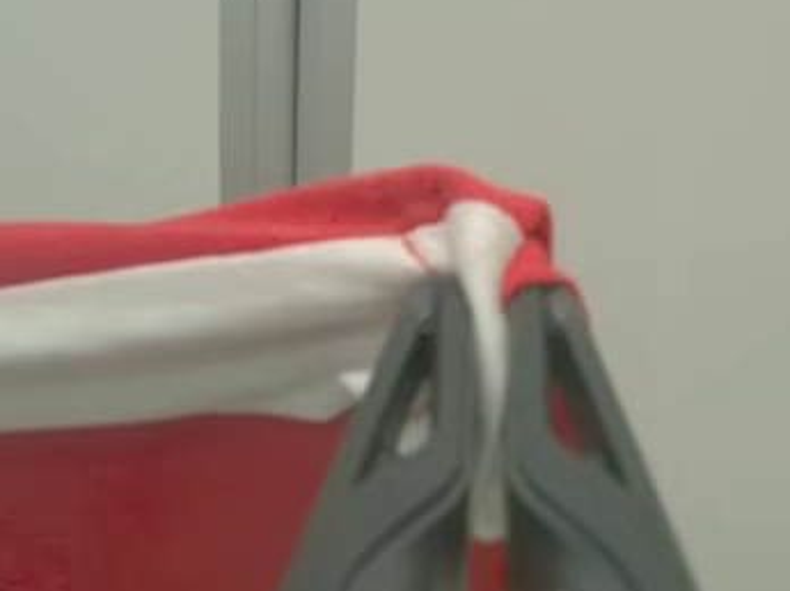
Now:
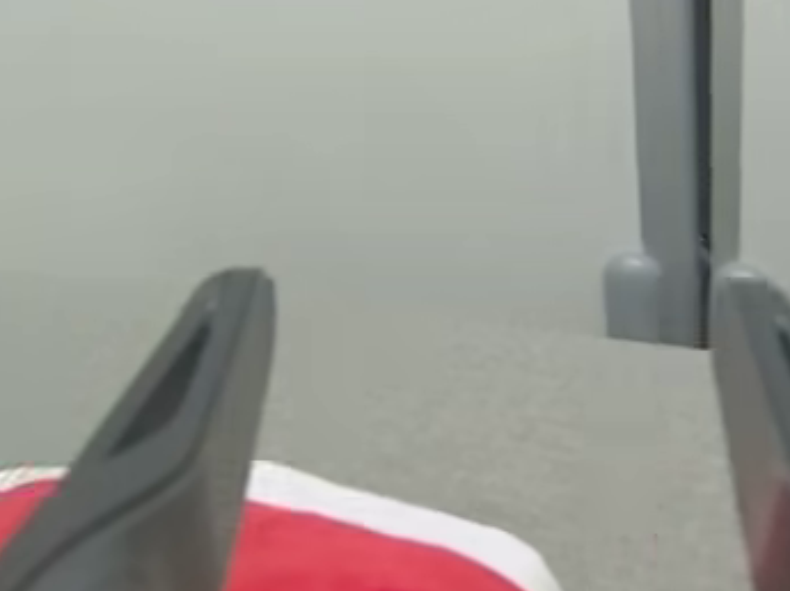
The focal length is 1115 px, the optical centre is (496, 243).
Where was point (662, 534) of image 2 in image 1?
out of view
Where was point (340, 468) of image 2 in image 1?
out of view
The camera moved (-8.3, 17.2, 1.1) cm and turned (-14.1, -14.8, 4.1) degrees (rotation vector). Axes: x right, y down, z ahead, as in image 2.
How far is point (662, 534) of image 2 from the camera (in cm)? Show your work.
In image 1: out of view, so can't triangulate
Estimated depth: about 30.8 cm
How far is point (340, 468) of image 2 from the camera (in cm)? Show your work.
In image 1: out of view, so can't triangulate
Estimated depth: about 34.9 cm
